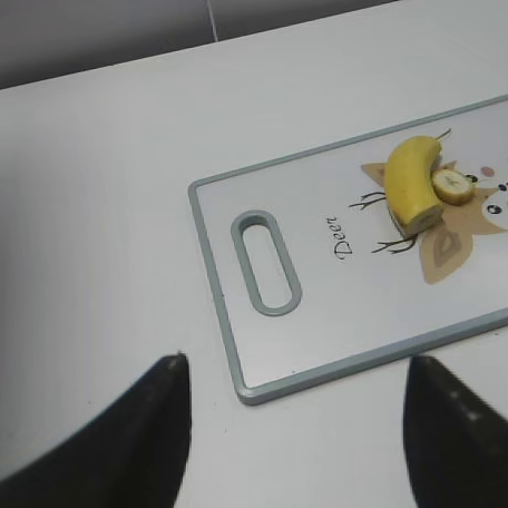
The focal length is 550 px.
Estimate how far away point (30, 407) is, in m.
0.375
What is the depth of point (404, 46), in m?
0.599
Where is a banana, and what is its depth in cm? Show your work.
Position in the image: (414, 205)
Edge pixels: (384, 187), (431, 185)
Apparent span = √((431 - 384)² + (187 - 185)²) = 47 px
True span ≈ 3.6 cm
Depth = focal length × true span / apparent span = 550 × 3.6 / 47 = 42.1 cm
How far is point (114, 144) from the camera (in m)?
0.543
